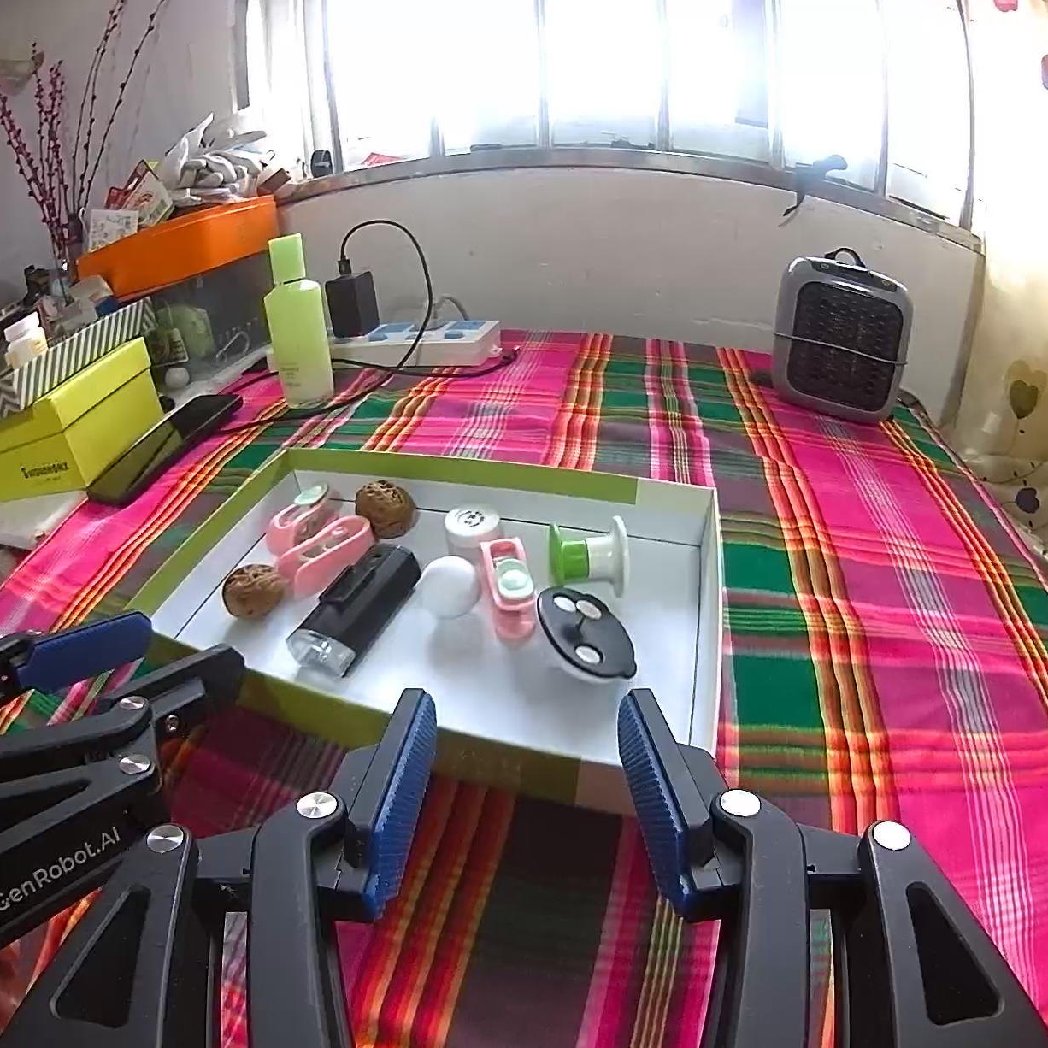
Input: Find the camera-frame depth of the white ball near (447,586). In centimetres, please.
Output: 21.5 cm.
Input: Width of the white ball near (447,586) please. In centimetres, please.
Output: Around 2.5 cm, I'd say.
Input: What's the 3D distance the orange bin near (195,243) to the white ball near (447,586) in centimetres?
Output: Estimated: 54.7 cm.
